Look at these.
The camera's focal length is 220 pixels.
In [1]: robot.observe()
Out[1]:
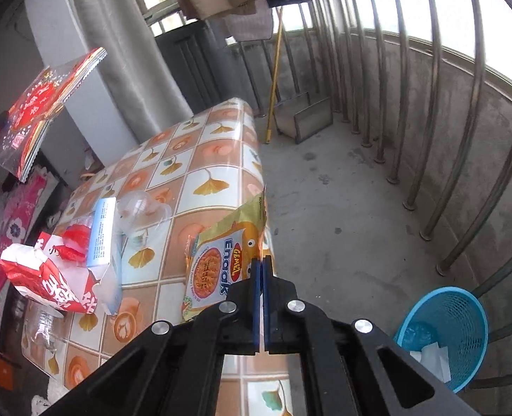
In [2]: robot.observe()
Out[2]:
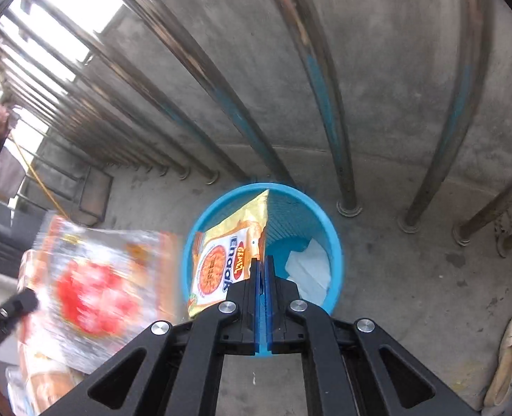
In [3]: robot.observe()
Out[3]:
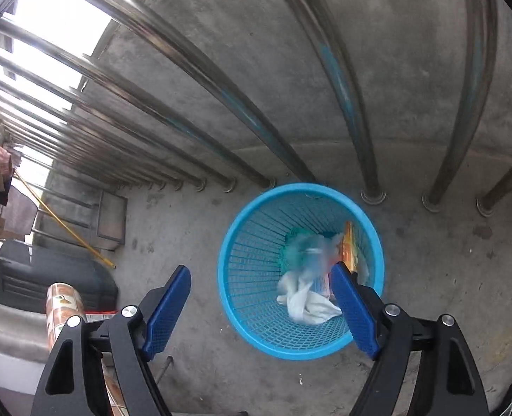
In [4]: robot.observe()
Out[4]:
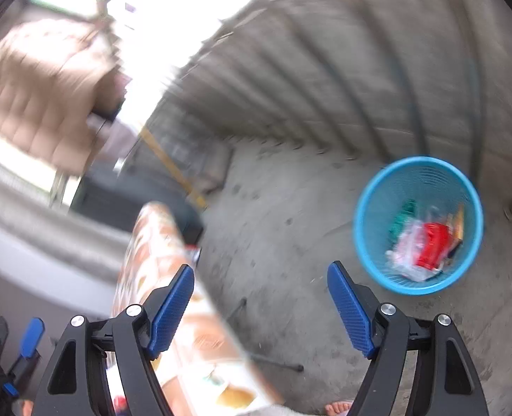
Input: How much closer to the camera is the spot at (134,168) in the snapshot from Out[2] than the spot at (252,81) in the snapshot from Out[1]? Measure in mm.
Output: 293 millimeters
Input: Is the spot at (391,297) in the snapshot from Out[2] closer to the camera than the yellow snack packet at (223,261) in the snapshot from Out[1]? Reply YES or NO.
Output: NO
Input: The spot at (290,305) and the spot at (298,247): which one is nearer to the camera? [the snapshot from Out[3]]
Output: The spot at (290,305)
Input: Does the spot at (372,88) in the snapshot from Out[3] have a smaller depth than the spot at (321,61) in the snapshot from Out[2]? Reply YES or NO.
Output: NO
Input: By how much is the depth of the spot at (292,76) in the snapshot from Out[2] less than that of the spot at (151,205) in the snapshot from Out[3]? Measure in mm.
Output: 630 millimeters
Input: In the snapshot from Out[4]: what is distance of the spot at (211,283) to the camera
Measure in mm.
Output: Roughly 1025 millimeters
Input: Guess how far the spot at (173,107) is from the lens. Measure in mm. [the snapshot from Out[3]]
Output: Roughly 515 millimeters
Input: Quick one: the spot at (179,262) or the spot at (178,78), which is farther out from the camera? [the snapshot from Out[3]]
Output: The spot at (179,262)
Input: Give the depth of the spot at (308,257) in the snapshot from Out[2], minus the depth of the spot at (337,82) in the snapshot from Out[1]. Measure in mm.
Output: -775 millimeters
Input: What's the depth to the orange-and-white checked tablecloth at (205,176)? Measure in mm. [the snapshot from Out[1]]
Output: Roughly 327 millimeters
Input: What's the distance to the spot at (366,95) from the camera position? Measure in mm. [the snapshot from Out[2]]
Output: Roughly 316 millimeters
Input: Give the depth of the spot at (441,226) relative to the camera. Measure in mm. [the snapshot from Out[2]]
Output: Roughly 343 millimeters
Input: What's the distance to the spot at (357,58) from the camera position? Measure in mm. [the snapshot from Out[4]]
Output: Roughly 411 millimeters
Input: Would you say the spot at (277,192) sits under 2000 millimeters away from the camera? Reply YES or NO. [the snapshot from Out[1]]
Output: YES
